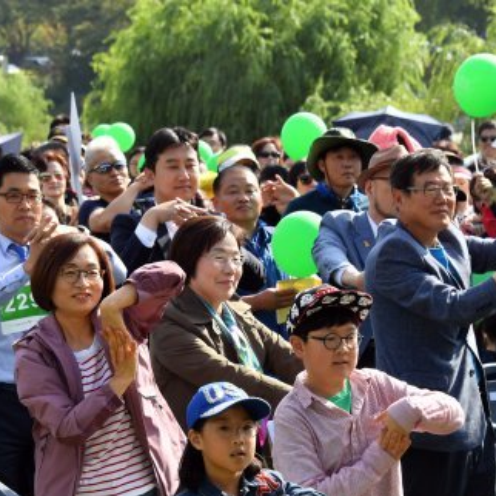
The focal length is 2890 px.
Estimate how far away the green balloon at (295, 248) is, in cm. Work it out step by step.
Opposite edges: (296, 211), (296, 278)
Actual span: about 29.9 cm
Span in the image = 278 - 211 = 67 px
Depth = focal length * actual span / span in the image = 2890 * 29.9 / 67 = 1289.7 cm
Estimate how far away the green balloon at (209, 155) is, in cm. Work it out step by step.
Opposite edges: (206, 142), (206, 170)
Actual span: about 22.6 cm
Span in the image = 170 - 142 = 28 px
Depth = focal length * actual span / span in the image = 2890 * 22.6 / 28 = 2332.6 cm
